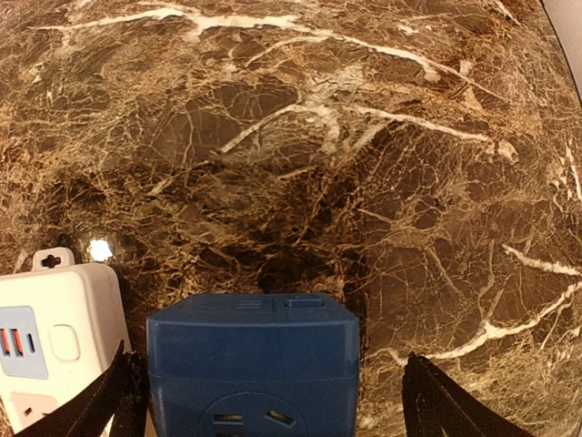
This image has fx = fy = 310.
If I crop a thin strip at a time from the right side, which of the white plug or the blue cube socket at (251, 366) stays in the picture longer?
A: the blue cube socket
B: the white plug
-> B
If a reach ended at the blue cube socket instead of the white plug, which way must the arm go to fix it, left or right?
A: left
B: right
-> A
